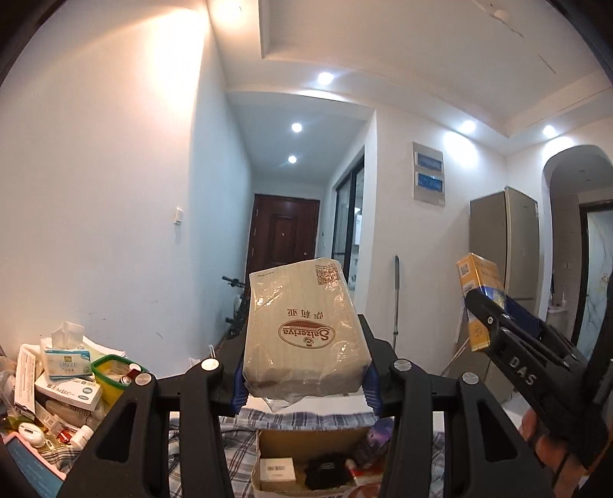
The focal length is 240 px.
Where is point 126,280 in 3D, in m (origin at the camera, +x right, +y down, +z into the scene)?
(-0.746, 0.090, 0.765)

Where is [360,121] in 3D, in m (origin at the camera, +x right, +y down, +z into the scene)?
(0.506, -1.281, 1.889)

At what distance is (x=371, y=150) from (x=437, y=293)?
126.5 cm

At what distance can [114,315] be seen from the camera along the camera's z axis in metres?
0.675

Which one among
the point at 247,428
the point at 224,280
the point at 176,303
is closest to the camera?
the point at 247,428

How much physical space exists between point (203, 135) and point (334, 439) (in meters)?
1.740

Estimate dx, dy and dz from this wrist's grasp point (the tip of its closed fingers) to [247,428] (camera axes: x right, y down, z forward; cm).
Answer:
(-11.6, 30.3, 23.9)

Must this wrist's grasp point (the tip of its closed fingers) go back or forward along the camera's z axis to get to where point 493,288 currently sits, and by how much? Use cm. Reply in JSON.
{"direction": "forward", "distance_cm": 2.7}

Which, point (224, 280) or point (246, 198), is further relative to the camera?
point (246, 198)

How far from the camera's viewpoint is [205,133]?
138.4 cm

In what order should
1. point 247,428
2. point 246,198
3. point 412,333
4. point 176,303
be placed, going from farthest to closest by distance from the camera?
point 246,198 > point 412,333 > point 176,303 > point 247,428

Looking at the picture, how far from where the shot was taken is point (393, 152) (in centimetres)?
162.9

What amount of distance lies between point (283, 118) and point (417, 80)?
1.332 m

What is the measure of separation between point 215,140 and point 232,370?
1963mm

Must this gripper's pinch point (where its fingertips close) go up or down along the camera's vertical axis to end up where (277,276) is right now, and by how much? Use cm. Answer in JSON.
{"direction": "up", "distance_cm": 2.6}

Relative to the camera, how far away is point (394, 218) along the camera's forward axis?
1.624m

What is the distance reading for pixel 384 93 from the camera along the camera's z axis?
1491mm

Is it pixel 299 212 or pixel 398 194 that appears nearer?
pixel 398 194

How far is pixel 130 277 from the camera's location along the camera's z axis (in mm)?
800

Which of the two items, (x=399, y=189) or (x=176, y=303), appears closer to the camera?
(x=176, y=303)

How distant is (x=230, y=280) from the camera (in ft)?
6.755

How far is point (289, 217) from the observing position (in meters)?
4.259

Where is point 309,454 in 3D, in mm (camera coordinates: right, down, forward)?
(6, 330, 296)

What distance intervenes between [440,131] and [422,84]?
527mm

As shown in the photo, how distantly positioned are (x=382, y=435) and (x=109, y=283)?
3.119ft

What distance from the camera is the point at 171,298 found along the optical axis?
4.079 feet

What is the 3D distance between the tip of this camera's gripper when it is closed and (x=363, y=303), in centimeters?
160.9
